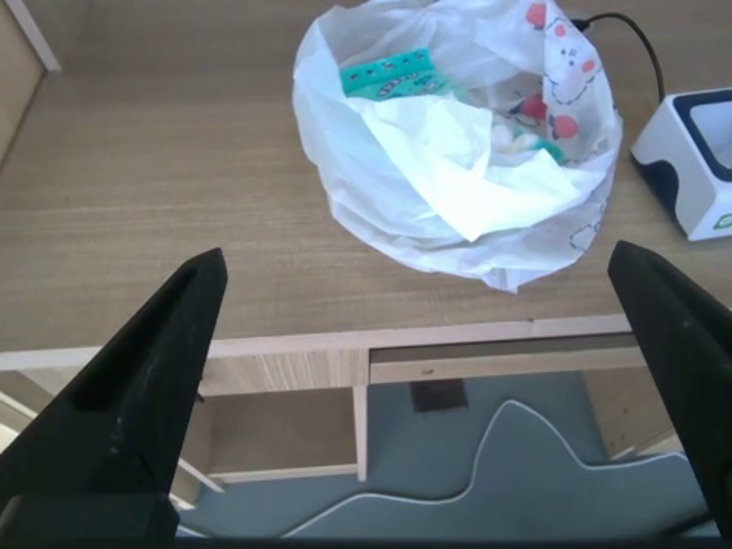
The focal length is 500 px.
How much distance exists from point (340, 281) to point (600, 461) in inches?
34.73

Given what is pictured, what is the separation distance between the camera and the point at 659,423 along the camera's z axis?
2.805 feet

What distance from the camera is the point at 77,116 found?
1.586 feet

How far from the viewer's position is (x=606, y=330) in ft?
1.253

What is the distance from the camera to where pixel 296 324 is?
364 mm

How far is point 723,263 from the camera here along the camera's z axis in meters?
0.406

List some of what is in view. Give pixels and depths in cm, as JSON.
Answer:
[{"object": "shopping bag", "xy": [493, 229], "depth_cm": 34.7}]

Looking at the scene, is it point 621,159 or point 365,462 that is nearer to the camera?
point 621,159

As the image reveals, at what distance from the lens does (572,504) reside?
963mm

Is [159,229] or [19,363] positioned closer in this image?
[19,363]

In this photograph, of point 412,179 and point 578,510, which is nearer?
point 412,179

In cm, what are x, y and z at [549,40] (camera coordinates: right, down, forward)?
(16.9, -21.3, 45.7)

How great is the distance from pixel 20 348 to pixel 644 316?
1.277 ft

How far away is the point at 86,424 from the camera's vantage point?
0.076 metres

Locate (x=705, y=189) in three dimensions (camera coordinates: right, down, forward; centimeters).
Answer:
(26.6, -6.6, 38.7)

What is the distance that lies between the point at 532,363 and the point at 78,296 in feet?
1.298

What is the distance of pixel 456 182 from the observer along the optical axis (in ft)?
1.081

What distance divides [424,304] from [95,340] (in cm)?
23.9
